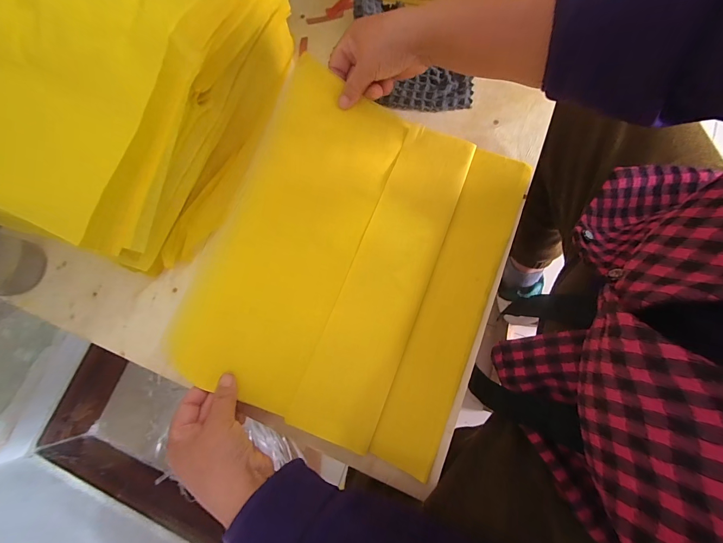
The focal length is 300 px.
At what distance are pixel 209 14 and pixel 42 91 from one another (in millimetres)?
165

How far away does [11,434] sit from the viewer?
599 mm

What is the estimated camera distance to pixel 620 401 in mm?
187

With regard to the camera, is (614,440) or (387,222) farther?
(387,222)

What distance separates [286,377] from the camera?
0.32 meters

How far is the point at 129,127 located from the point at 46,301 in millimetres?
287

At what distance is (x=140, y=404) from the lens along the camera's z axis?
2.527 feet

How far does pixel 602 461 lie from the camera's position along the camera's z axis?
0.20m

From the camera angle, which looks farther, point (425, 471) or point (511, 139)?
point (511, 139)

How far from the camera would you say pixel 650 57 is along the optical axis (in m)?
0.24

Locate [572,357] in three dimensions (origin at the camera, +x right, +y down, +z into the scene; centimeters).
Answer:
(18.5, 7.5, 26.7)

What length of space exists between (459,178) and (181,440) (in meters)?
0.38

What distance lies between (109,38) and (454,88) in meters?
0.36

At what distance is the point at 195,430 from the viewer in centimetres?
27.2

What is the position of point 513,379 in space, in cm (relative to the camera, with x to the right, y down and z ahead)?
(15.2, 10.8, 30.5)

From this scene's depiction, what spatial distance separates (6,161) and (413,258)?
1.273 feet

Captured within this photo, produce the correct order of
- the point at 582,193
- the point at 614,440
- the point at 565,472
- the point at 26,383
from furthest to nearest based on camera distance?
the point at 26,383, the point at 582,193, the point at 565,472, the point at 614,440

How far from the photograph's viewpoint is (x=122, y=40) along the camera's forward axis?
26.6 cm

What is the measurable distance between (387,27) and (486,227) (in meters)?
0.22

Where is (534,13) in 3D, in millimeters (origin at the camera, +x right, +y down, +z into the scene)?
(142, -210, 249)

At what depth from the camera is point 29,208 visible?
0.26m

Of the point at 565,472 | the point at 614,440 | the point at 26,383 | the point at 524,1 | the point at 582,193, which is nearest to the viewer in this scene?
the point at 614,440
